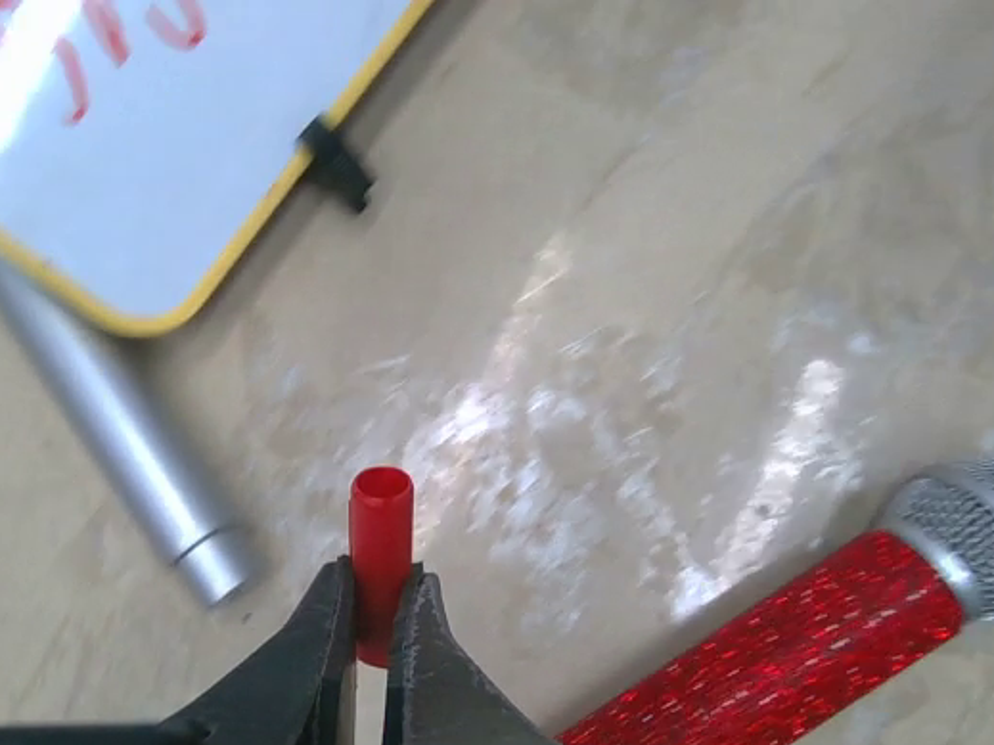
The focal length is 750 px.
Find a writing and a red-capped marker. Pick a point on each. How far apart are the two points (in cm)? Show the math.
Writing: pixel (182, 33), depth ~ 25.2 cm
Red-capped marker: pixel (382, 489), depth ~ 12.8 cm
Difference in the image plane ~ 16.9 cm
Depth difference = 25.2 - 12.8 = 12.4 cm
Distance = sqrt(difference in the image plane**2 + depth difference**2) = sqrt(16.9**2 + 12.4**2) = 21.0 cm
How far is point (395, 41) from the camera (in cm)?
27.7
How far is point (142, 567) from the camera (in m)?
0.283
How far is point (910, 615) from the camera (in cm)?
21.3
